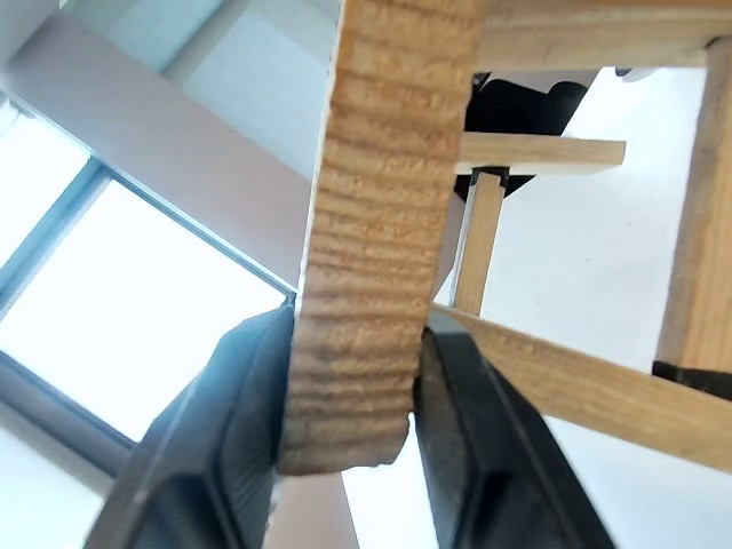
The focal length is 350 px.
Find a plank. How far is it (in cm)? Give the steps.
Pixel: (403, 63)
Endpoints: (309, 225), (440, 246)
Size in pixels = sqrt((440 - 309)^2 + (246 - 225)^2) = 133 px
Physical size: about 2.9 cm
Distance from the camera = focal length * physical size / size in pixels = 350 * 2.9 / 133 = 7.6 cm
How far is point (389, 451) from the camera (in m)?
0.079
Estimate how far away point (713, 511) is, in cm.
17.3
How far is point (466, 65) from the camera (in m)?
0.075
